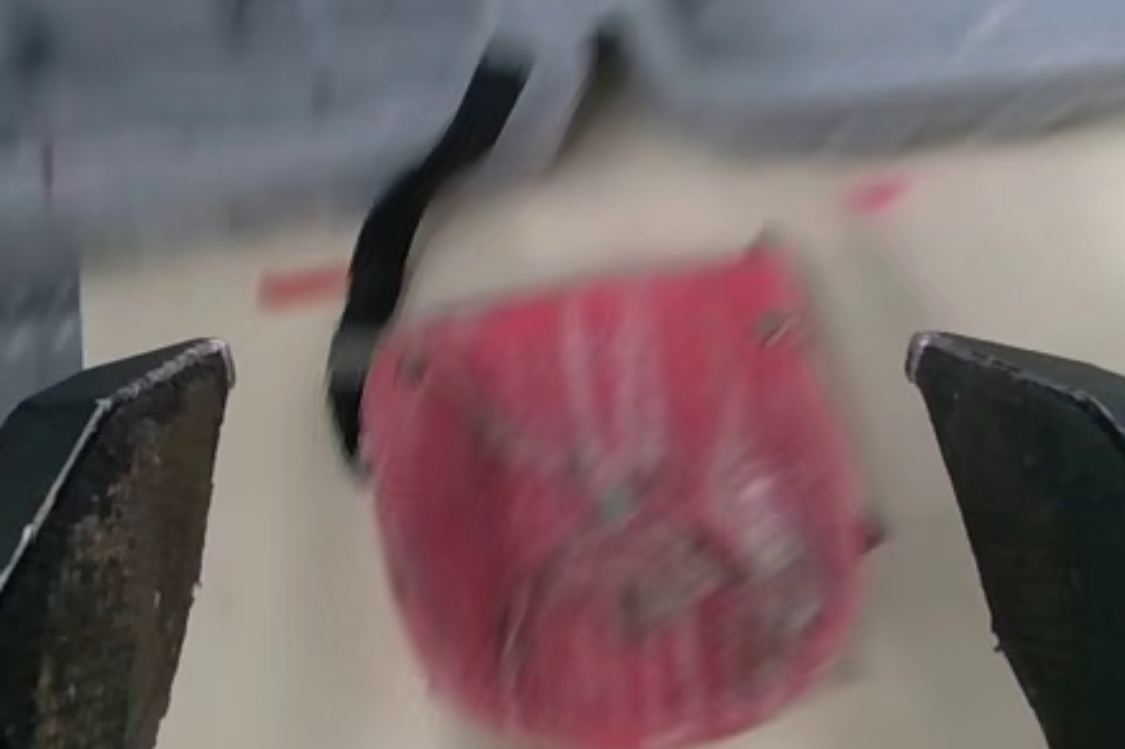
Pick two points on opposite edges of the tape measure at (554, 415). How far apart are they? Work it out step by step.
Actual size: about 5.7 cm
Opposite edges: (363, 474), (810, 337)
Size in pixels = sqrt((810 - 363)^2 + (474 - 337)^2) = 468 px
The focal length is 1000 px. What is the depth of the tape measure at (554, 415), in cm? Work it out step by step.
Depth = focal length * actual size / size in pixels = 1000 * 5.7 / 468 = 12.2 cm
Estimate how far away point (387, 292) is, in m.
0.140
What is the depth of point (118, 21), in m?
0.162
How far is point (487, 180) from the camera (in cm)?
14.8
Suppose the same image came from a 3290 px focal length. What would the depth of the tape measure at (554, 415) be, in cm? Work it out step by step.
Depth = focal length * actual size / size in pixels = 3290 * 5.7 / 468 = 40.1 cm
